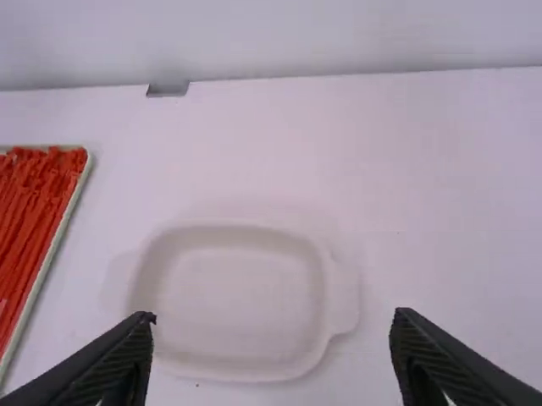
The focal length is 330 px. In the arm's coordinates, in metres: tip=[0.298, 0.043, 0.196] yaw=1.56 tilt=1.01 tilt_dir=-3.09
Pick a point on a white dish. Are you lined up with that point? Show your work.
White dish: pixel (241, 288)
Spot straight below the gripper: (301, 382)
Offset right in the image ~ -0.056 m
Offset up in the image ~ 0.085 m
Image right, in the arm's axes = (cos(yaw), sin(yaw)) = (cos(1.56), sin(1.56)) = (0.011, 1.000)
Image up, in the arm's axes = (-sin(yaw), cos(yaw)) = (-1.000, 0.011)
Move = offset right * image right + offset up * image up = -0.056 * (0.011, 1.000) + 0.085 * (-1.000, 0.011) = (-0.086, -0.055) m
Goal = tip + move = (0.298, 0.043) + (-0.086, -0.055) = (0.212, -0.012) m
Distance to move = sqrt((-0.086)**2 + (-0.055)**2) = 0.102 m
Lined up (within 0.02 m)? 0.102 >= 0.02, so no
